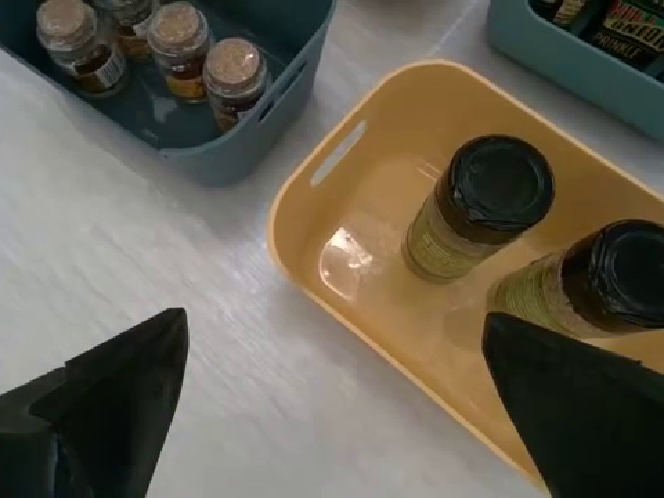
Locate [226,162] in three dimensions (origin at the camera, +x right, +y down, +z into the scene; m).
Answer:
(-0.060, -0.049, 0.251)

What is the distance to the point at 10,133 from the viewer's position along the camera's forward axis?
0.985 feet

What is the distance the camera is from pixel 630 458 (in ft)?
0.23

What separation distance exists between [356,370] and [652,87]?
238 mm

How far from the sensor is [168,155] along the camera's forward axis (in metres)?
0.22

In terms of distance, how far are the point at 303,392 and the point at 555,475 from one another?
19.4 centimetres

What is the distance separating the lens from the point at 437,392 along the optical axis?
0.857 feet

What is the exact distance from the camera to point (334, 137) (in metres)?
0.23

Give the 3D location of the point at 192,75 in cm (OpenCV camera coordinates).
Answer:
(-9.1, -11.3, 28.6)

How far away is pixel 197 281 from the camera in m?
0.28

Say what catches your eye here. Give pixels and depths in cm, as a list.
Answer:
- yellow bin [305, 235]: 26.3 cm

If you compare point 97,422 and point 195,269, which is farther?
point 195,269

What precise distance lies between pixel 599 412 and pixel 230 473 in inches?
8.91

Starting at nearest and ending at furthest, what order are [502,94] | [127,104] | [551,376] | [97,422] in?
1. [97,422]
2. [551,376]
3. [502,94]
4. [127,104]

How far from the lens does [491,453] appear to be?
10.32 inches

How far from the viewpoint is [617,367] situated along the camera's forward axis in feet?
0.26

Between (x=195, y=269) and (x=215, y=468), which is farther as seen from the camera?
(x=195, y=269)

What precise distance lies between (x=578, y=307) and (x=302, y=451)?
0.16 meters
